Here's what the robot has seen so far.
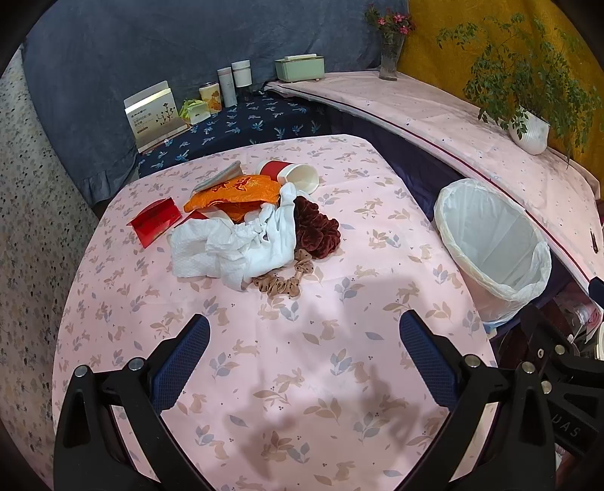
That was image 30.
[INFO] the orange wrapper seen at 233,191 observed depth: 0.29 m
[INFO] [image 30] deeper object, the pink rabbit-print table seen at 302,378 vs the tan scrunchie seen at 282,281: the tan scrunchie
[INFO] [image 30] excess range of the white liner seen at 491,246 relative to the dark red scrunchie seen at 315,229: 0.11 m
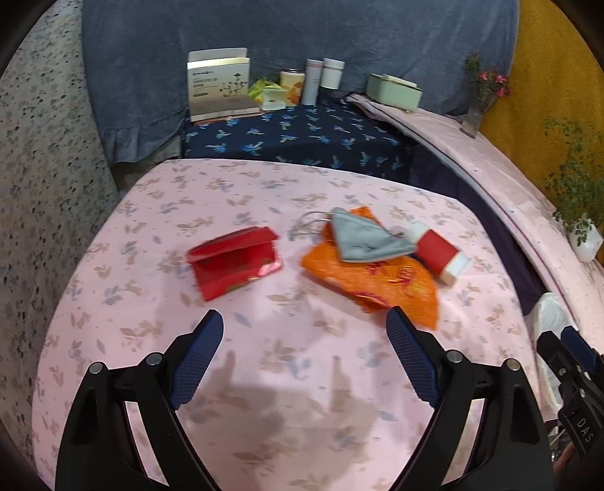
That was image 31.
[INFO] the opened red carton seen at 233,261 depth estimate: 0.23 m
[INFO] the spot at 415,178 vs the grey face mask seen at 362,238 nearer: the grey face mask seen at 362,238
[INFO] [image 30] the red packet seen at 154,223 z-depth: 0.34 m
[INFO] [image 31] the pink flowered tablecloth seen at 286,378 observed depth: 0.18 m
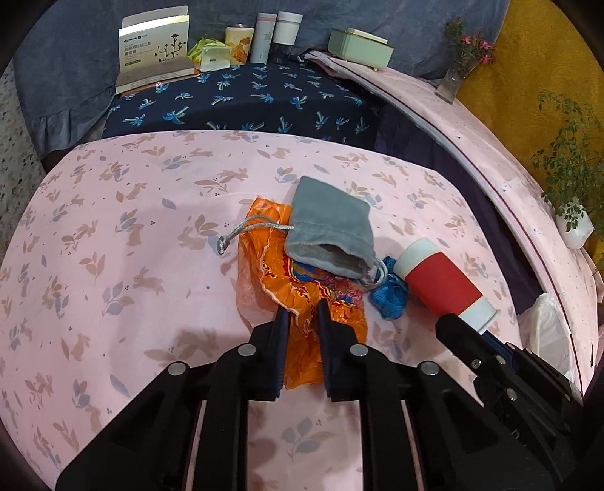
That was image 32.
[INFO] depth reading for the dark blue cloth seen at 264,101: 0.40 m
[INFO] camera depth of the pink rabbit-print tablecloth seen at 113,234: 0.15 m
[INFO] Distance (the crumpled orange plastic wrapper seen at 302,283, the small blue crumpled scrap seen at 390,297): 0.08 m
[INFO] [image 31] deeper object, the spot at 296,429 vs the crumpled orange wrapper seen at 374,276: the crumpled orange wrapper seen at 374,276
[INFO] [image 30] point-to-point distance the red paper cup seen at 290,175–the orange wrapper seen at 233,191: 0.08 m
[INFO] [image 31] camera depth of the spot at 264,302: 0.22 m
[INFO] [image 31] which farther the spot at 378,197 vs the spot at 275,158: the spot at 275,158
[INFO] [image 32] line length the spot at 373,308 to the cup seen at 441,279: 0.06 m
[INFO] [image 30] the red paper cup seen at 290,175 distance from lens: 0.32 m
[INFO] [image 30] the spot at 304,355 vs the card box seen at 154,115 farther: the card box seen at 154,115
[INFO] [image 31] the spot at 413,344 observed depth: 0.08 m
